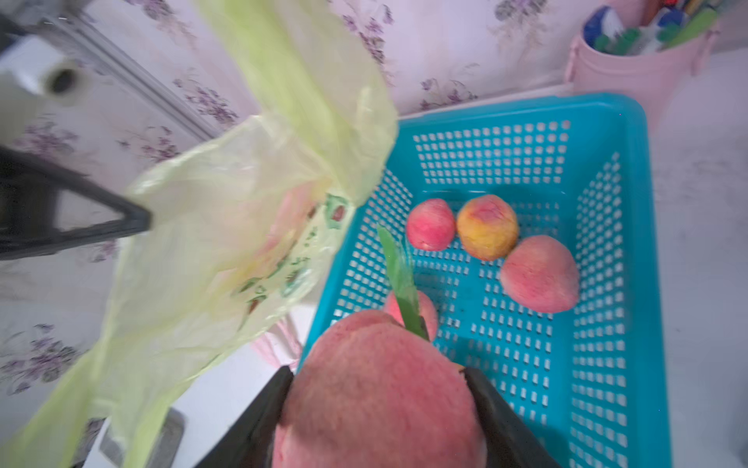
[request] Which horizontal and vertical shift centers the end effector on the blue basket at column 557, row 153? I need it in cm. Round it.
[reply] 20 cm right / 3 cm up.
[request] how far in front of the tool tip is the blue basket, along the approach
I need it in cm. Round it.
[reply] About 23 cm.
[request] Robot, is the pink peach at column 538, row 275 under 10 cm from your finger tips?
[reply] Nope.
